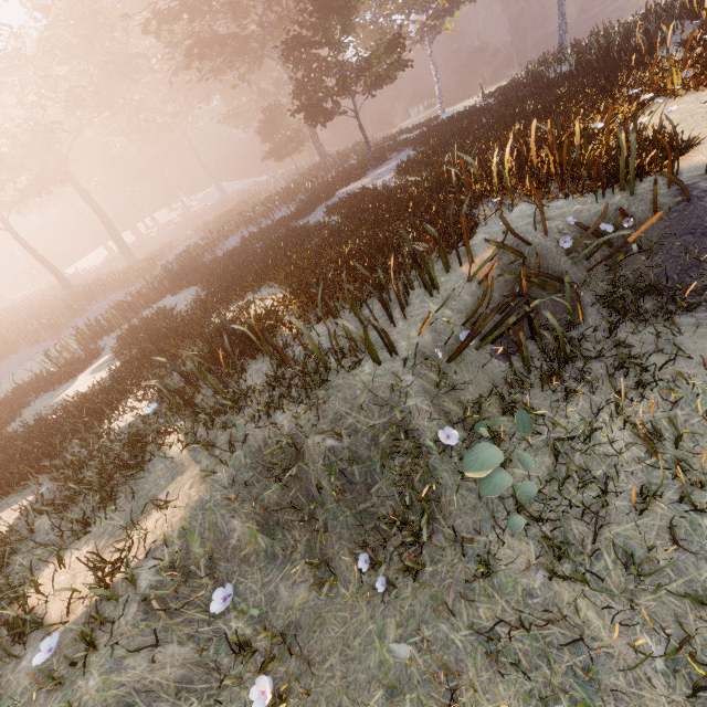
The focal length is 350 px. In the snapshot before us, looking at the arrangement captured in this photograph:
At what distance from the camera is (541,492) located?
3.80 meters

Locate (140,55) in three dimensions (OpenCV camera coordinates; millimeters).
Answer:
(-21036, -29450, 34969)

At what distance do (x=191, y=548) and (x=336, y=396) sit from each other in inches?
104

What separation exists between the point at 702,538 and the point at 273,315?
7.40m

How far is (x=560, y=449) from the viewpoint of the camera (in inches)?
150

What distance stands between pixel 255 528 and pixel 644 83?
14.9 m

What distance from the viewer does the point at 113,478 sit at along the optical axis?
582cm

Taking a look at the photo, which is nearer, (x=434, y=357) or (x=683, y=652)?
(x=683, y=652)

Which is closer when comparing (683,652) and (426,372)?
(683,652)

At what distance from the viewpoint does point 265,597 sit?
4383mm

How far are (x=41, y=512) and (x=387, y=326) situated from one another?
22.1ft

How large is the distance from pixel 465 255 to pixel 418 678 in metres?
6.16

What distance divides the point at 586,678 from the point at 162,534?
4.49 meters

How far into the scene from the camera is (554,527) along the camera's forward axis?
3.59 m

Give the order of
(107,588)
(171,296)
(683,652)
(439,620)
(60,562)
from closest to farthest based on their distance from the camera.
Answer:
(683,652) < (439,620) < (107,588) < (60,562) < (171,296)

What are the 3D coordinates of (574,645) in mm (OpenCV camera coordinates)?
(1785, 2355, 2850)

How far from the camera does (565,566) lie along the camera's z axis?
3289 mm

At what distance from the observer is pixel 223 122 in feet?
160

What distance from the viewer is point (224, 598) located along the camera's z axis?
400 centimetres

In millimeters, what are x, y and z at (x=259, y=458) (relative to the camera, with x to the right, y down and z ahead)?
(-1334, 1490, 4992)

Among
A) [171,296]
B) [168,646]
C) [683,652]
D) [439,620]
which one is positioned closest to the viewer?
[683,652]

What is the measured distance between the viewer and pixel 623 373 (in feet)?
14.4

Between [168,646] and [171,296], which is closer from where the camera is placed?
[168,646]
